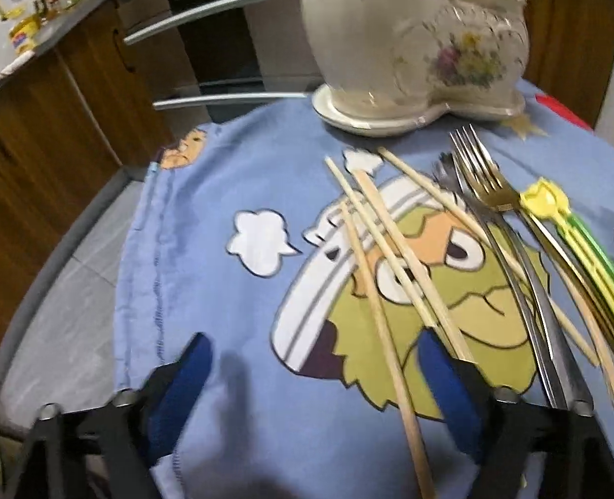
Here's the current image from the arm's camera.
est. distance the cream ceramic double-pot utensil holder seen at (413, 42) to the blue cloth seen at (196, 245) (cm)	17.5
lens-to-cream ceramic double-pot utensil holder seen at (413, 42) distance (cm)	13.8
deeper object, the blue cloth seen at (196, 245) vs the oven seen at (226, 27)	oven
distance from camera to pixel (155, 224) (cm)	18.5
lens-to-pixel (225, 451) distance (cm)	10.3
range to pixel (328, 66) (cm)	17.4
